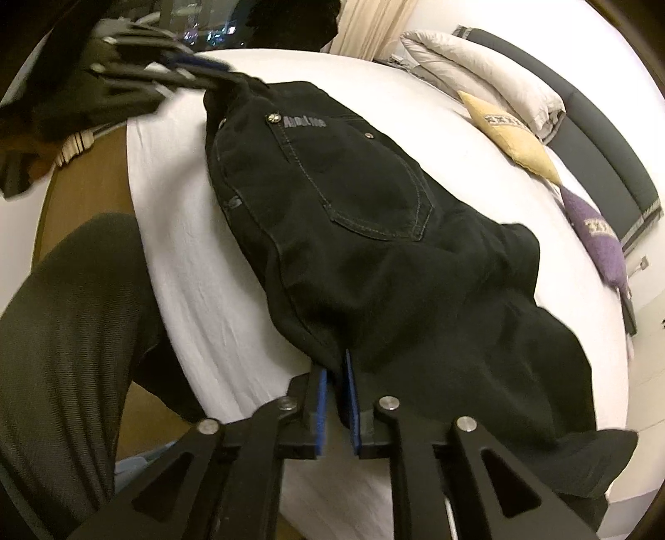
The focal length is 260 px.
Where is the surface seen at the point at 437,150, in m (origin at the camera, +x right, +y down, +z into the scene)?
(0.197, -0.270, 0.427)

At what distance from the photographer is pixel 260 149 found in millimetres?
152

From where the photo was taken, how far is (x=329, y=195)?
0.504ft

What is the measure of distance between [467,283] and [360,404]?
11.5 cm

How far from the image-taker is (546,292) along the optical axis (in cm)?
30.7

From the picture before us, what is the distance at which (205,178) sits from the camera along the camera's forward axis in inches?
7.75

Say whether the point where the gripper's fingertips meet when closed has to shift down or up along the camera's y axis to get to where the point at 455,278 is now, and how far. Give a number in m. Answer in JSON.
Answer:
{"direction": "up", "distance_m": 0.042}

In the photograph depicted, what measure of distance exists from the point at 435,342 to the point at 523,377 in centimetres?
8.9

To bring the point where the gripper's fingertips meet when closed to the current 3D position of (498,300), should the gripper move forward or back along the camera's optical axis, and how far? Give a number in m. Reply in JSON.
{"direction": "forward", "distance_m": 0.041}

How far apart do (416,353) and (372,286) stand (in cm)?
4.6

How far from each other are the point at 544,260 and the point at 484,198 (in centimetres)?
16.5

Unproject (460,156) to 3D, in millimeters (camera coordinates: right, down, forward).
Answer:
(269, -285, 461)

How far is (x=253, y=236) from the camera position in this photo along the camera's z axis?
0.133m

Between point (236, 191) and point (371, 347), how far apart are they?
12.1 centimetres

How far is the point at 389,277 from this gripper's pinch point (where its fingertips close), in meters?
0.049

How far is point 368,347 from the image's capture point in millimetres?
122

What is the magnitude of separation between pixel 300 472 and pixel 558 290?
47.7 centimetres

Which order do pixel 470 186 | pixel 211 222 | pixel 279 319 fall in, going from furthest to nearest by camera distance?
pixel 470 186 > pixel 211 222 > pixel 279 319

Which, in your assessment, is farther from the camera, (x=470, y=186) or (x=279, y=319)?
(x=470, y=186)

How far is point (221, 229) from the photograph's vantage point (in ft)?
0.572

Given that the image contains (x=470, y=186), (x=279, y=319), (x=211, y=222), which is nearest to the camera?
(x=279, y=319)

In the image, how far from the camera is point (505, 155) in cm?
67.4

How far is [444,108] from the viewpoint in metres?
0.753

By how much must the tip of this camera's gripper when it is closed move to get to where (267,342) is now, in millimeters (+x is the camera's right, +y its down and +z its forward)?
(-42, -4, 15)

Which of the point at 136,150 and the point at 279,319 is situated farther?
the point at 136,150

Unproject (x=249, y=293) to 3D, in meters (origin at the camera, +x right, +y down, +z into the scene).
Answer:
(-0.055, 0.003, 0.156)
